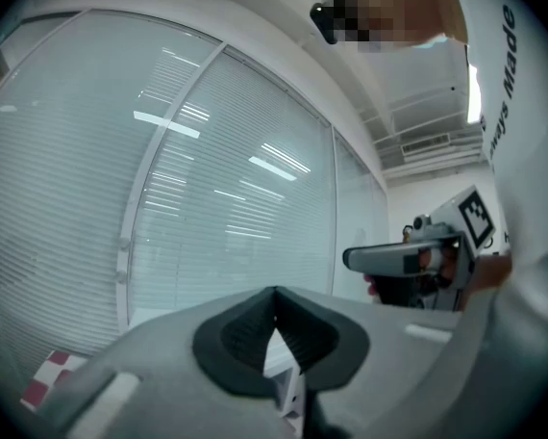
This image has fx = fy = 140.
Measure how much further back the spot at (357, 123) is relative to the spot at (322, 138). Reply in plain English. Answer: by 0.831 meters
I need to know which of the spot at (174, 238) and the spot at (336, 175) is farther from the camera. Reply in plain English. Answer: The spot at (336, 175), it's more distant.
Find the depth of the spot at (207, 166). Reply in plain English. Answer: 0.517 meters or so.
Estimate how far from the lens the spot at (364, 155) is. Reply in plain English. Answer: Roughly 1.965 meters.
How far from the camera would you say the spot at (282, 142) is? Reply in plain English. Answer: That's 0.834 meters.
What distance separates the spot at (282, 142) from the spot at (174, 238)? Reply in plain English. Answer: About 0.780 meters apart.
